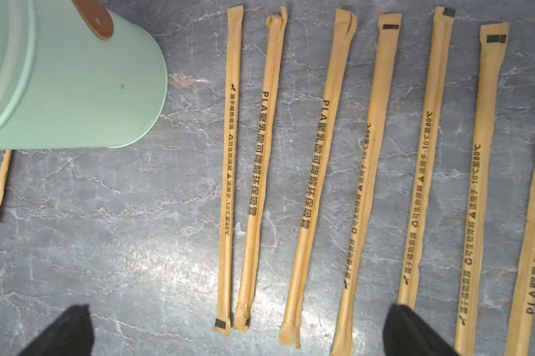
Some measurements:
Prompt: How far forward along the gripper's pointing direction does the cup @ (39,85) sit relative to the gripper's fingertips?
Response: That'd be 0.097 meters.

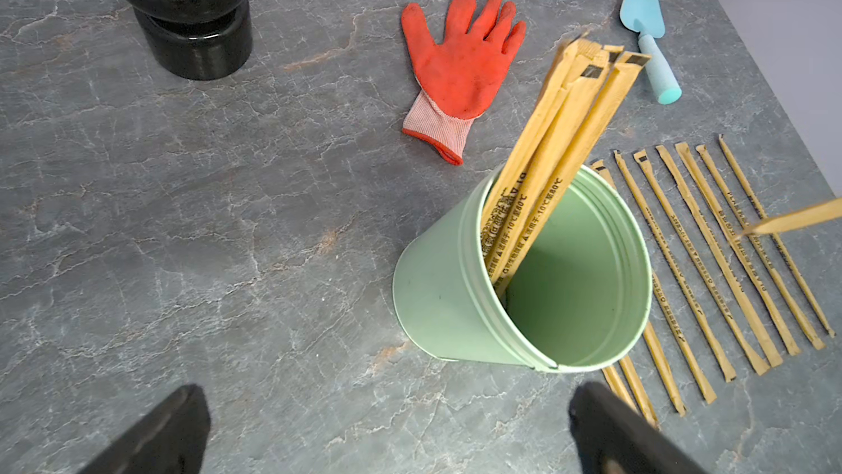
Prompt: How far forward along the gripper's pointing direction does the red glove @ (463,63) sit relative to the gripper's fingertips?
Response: That'd be 0.366 meters.

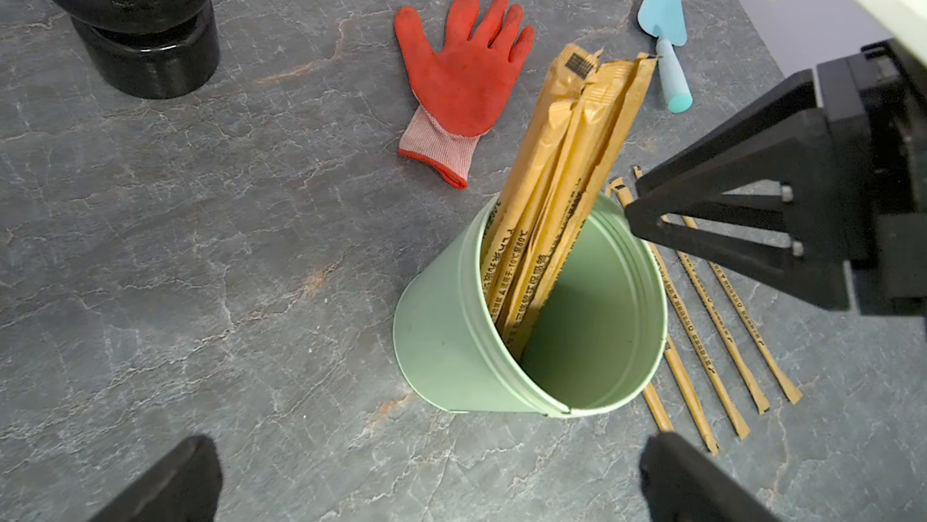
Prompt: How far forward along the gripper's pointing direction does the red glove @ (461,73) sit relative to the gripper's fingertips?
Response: That'd be 0.376 meters.

